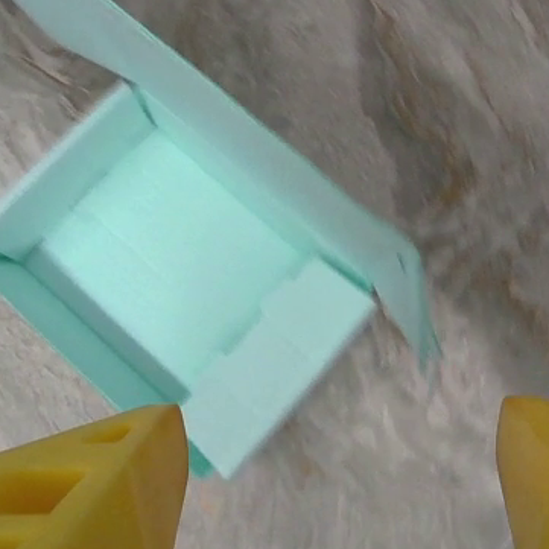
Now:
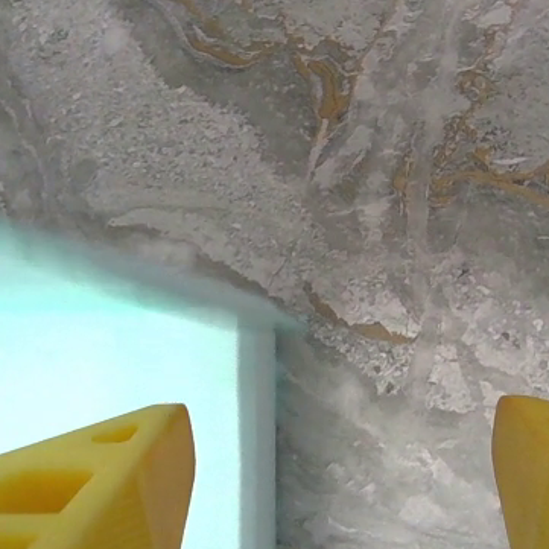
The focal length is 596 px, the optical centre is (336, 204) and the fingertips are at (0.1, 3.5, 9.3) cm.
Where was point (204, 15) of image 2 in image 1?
[407, 87]
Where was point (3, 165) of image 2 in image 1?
[228, 79]
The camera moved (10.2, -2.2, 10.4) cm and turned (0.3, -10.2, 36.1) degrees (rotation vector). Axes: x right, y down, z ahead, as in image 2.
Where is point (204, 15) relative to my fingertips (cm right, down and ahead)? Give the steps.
Same point in image 1: (407, 87)
Lens distortion: small
With the camera's turn undone = (407, 87) rotated by (-0.3, 10.2, -36.1) degrees = (426, 34)
Parallax in x = 426 - 204 = 222 px
Pixels from centre = 426 - 336 = 90 px
Depth = (focal length * move right - pixels from centre * move ahead) / parallax = (596 * 10.2 - 90 * 10.4) / 222 = (6079.2 - 936) / 222 = 5143.2 / 222 = 23.2 cm
Right of the camera = (x - centre x) * depth / focal length = (204 - 336) * 23.2 / 596 = -5.1 cm
Down from the camera = (y - centre y) * depth / focal length = (15 - 204) * 23.2 / 596 = -7.4 cm
Offset = (right, down, depth) - fingertips = (-5.1, -7.4, 23.2) - (0.1, 3.5, 9.3) = (-5.2, -10.9, 13.9) cm
If I closed now, would that point be between the fingertips? no
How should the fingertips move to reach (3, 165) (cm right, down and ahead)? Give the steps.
Same point in image 1: (228, 79)
Lens distortion: small
With the camera's turn undone = (228, 79) rotated by (-0.3, 10.2, -36.1) degrees = (278, 139)
Parallax in x = 278 - 3 = 275 px
Pixels from centre = 278 - 336 = -58 px
Depth = (focal length * move right - pixels from centre * move ahead) / parallax = (596 * 10.2 - (-58) * 10.4) / 275 = (6079.2 - (-603.2)) / 275 = 6682.4 / 275 = 24.3 cm
Right of the camera = (x - centre x) * depth / focal length = (3 - 336) * 24.3 / 596 = -13.6 cm
Down from the camera = (y - centre y) * depth / focal length = (165 - 204) * 24.3 / 596 = -1.6 cm
Offset = (right, down, depth) - fingertips = (-13.6, -1.6, 24.3) - (0.1, 3.5, 9.3) = (-13.7, -5.1, 15.0) cm
If I closed now, would that point be between the fingertips? no
